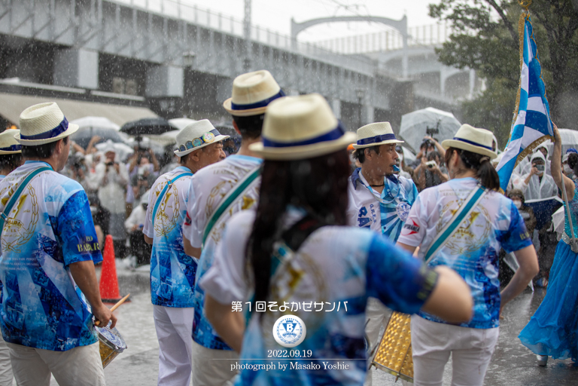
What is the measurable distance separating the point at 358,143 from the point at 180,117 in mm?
21791

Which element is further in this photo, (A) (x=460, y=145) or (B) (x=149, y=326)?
(B) (x=149, y=326)

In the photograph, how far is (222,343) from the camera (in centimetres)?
242

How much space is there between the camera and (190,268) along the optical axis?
364 cm

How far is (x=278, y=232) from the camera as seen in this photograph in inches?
57.6

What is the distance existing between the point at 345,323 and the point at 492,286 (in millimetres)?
1606

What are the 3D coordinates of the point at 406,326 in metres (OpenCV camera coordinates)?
(0.75, 0.85, 3.37)

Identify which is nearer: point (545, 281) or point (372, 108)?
point (545, 281)

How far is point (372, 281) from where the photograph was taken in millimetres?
1455

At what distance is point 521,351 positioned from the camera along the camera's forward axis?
5641 millimetres

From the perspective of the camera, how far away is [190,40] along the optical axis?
23.8m

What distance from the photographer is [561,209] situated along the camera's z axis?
5676 mm

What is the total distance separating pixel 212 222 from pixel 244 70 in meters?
23.4

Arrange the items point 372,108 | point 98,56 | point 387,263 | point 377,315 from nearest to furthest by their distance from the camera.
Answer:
point 387,263 → point 377,315 → point 98,56 → point 372,108

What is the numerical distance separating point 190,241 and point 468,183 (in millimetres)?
1542

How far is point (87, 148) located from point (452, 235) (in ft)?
42.5

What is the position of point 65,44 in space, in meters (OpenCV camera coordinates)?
(-8.00, -5.30, 19.02)

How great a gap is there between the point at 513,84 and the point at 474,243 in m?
10.9

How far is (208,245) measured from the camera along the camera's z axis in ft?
7.61

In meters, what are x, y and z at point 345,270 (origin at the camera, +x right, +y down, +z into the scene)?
(0.15, 0.21, 1.45)

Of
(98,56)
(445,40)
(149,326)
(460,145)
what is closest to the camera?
(460,145)

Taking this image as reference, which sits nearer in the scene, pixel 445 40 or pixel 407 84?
pixel 445 40

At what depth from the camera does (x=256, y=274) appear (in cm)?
150
